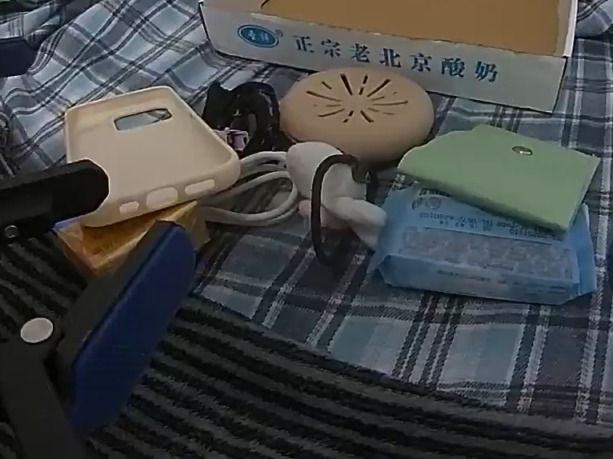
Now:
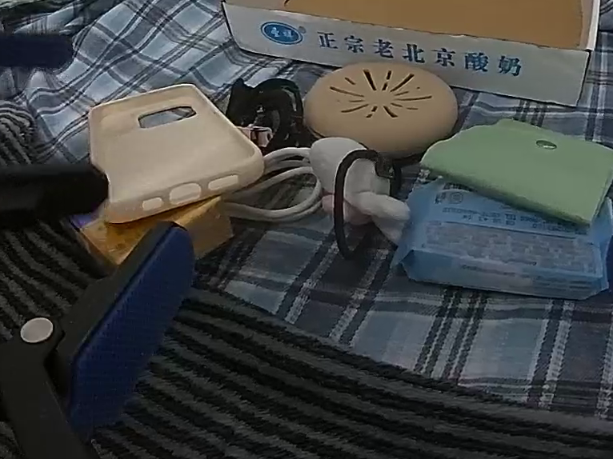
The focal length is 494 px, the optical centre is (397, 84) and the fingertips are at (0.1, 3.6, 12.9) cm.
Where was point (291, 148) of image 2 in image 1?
[268, 152]
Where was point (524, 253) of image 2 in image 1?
[501, 258]
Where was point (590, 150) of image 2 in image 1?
[566, 156]
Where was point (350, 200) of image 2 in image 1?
[327, 205]
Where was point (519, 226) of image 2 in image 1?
[496, 232]
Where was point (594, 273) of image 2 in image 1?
[571, 278]
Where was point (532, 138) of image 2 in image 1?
[509, 144]
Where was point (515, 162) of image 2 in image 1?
[492, 167]
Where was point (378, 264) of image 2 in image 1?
[355, 269]
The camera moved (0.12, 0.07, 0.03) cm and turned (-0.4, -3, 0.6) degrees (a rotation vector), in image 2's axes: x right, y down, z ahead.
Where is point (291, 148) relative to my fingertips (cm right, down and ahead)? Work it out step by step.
In image 1: (268, 152)
Lens distortion: small
Corrected for the turn = (268, 152) rotated by (0.4, 3, -0.6) degrees = (296, 149)
Disparity in x = 296 - 291 = 5 px, too small to triangulate
Depth ≈ 21.8 cm
Right of the camera = (x - centre x) * depth / focal length = (291 - 397) * 21.8 / 494 = -4.7 cm
Down from the camera = (y - centre y) * depth / focal length = (148 - 84) * 21.8 / 494 = 2.8 cm
From the fingertips = (right, down, depth) - fingertips = (-4.7, 2.8, 21.8) - (0.1, 3.6, 12.9) = (-4.8, -0.8, 8.9) cm
Would closing now pinch that exact spot? no
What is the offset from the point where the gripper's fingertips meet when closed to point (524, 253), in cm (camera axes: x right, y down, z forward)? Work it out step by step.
In image 1: (501, 258)
Lens distortion: too large to triangulate
Depth ≈ 16.3 cm
Right of the camera ≈ 4.5 cm
Down from the camera ≈ 6.0 cm
From the fingertips = (right, down, depth) - fingertips = (4.5, 6.0, 16.3) - (0.1, 3.6, 12.9) = (4.4, 2.4, 3.4) cm
Would closing now pinch that exact spot? no
